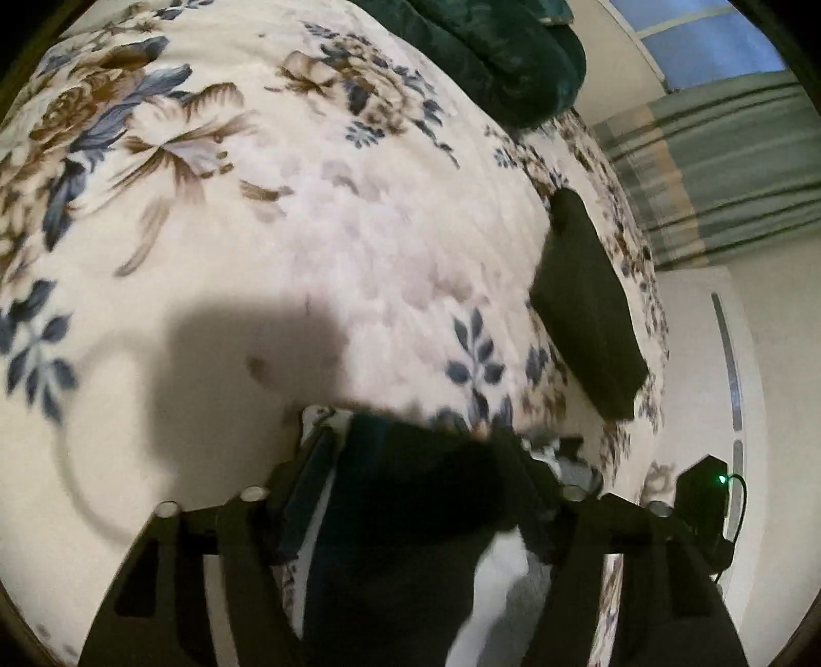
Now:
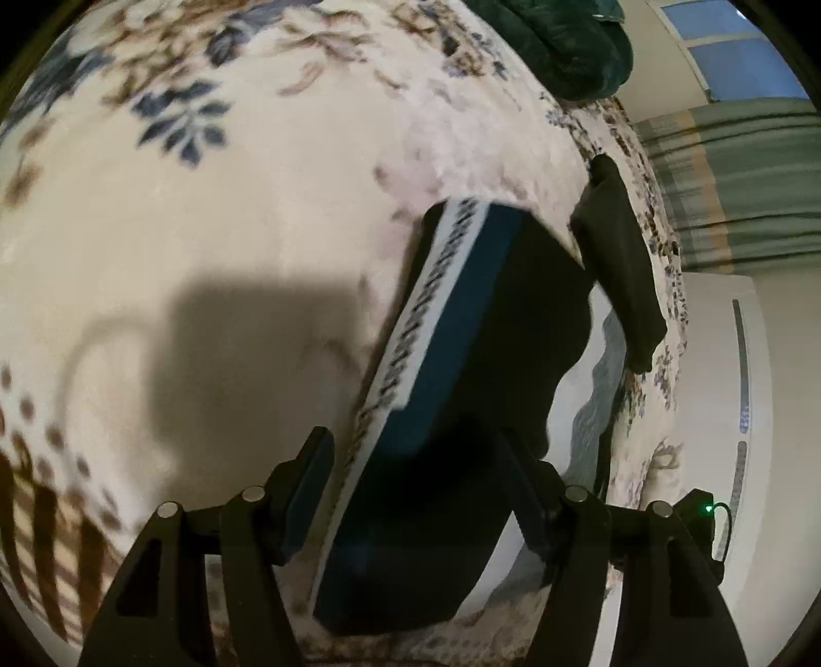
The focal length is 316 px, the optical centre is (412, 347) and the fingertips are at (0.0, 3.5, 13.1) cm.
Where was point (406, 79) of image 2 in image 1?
[290, 177]
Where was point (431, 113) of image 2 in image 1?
[326, 222]
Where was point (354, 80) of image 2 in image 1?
[210, 211]
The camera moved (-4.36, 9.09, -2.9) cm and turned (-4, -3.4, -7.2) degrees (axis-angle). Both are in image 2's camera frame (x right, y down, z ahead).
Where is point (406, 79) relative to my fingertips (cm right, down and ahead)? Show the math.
Match in image 1: (290, 177)
Lens distortion: too large to triangulate
Depth by eye ≈ 17.9 cm
Right of the camera ≈ -0.4 cm
Down from the camera ≈ -20.8 cm
From the fingertips = (right, down, depth) - fingertips = (-0.4, -20.8, 17.9) - (0.0, 3.5, 13.1) = (-0.4, -24.3, 4.8) cm
Would closing now pinch that exact spot? no
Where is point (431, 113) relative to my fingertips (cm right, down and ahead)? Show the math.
Match in image 1: (326, 222)
Lens distortion: too large to triangulate
Depth by eye ≈ 19.1 cm
Right of the camera ≈ 1.5 cm
Down from the camera ≈ -17.8 cm
From the fingertips = (right, down, depth) - fingertips = (1.5, -17.8, 19.1) - (0.0, 3.5, 13.1) = (1.5, -21.3, 6.0) cm
Would closing now pinch that exact spot? no
